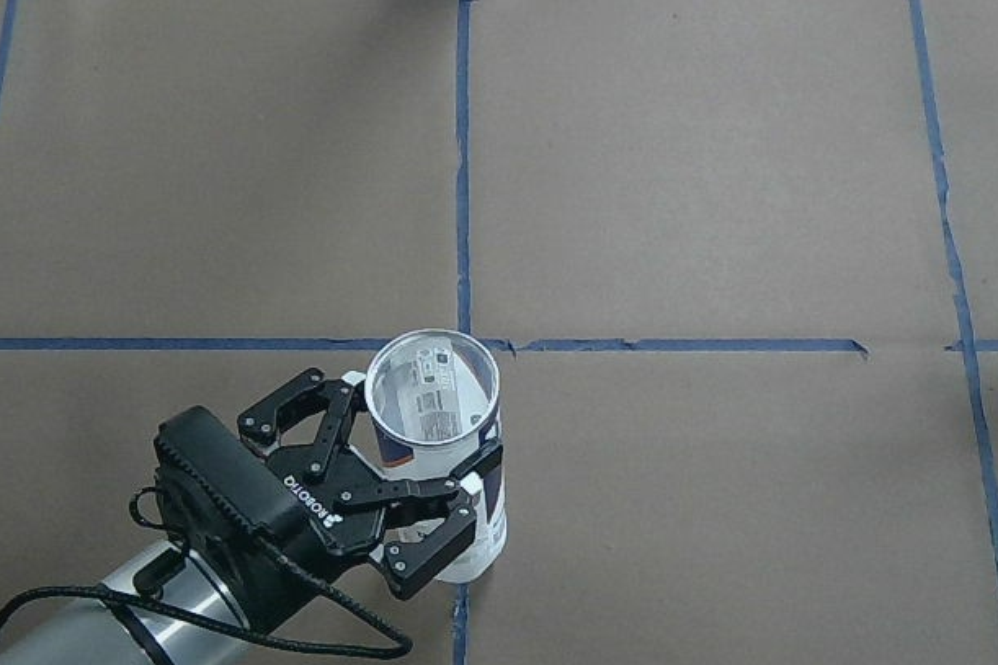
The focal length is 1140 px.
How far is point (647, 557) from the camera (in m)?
0.84
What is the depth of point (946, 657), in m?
0.82
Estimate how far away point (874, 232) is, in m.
0.94
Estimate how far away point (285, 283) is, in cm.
92.0
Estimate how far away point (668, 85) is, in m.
0.99
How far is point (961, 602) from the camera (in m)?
0.83
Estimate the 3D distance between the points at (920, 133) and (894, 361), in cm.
22.4
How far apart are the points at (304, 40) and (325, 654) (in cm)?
54.6
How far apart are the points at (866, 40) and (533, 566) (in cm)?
57.0
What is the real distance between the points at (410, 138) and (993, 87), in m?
0.51
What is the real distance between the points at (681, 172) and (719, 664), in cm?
41.4
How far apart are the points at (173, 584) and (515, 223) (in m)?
0.49
